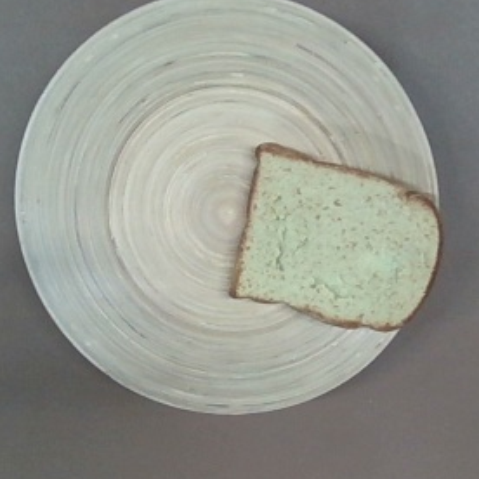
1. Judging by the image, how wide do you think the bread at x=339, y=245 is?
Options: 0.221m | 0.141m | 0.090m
0.141m
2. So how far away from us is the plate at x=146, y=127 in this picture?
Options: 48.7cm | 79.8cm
48.7cm
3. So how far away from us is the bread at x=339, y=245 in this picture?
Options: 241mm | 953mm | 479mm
479mm
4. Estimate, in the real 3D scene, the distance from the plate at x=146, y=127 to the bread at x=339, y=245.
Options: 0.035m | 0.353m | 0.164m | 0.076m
0.164m
